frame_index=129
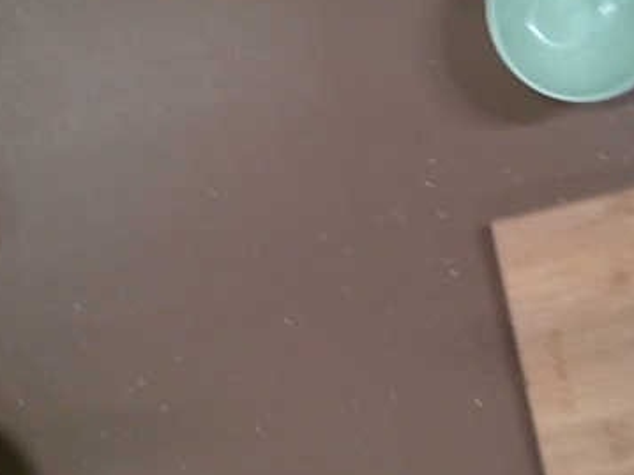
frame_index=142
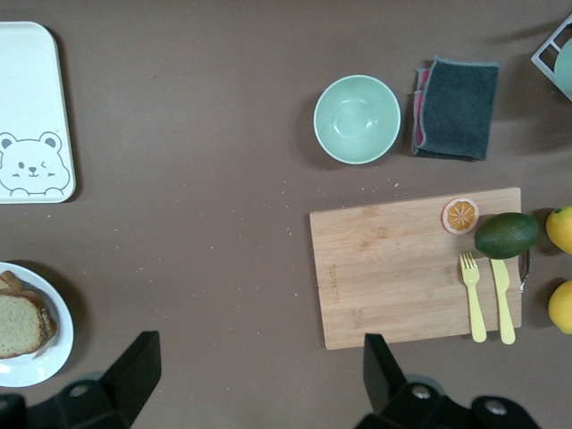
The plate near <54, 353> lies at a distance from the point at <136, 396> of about 0.595 m.
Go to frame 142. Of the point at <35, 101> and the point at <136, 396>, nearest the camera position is the point at <136, 396>.
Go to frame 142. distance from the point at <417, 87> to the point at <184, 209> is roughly 0.408 m
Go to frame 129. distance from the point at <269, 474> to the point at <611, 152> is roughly 0.363 m
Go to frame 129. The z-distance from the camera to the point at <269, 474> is 0.551 m.
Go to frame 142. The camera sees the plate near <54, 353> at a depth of 0.583 m.
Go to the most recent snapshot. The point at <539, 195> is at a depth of 0.543 m.
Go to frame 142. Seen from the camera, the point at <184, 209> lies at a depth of 0.564 m.
